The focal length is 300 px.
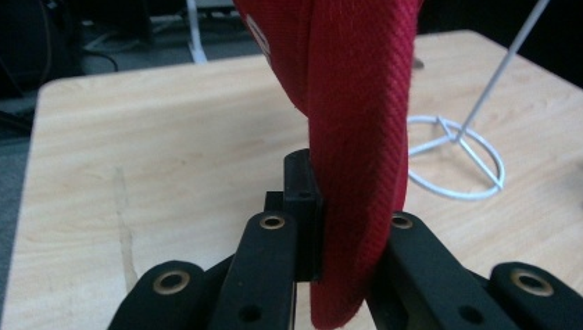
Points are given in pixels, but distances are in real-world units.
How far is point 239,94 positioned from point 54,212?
0.243 m

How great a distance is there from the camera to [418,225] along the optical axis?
0.076 metres

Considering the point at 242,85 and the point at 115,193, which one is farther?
the point at 242,85

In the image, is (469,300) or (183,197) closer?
(469,300)

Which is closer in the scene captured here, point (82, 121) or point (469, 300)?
point (469, 300)

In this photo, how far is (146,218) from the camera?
26.6 centimetres

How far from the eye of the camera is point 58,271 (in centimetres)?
22.8

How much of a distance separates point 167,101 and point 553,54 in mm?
1421

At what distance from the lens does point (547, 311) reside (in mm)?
50

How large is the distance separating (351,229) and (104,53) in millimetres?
1822

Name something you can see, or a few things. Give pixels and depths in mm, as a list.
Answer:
- red fabric baseball cap [357,137]: 68 mm

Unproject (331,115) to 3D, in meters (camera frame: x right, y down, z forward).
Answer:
(0.010, -0.012, 0.074)

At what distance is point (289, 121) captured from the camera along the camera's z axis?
380mm

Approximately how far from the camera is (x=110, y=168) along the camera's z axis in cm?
29.9

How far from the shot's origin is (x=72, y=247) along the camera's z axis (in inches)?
9.52

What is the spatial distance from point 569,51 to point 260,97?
50.95 inches

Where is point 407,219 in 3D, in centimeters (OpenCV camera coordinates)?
(3.1, 1.4, 7.9)

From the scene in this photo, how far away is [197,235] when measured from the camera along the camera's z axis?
26.0 cm
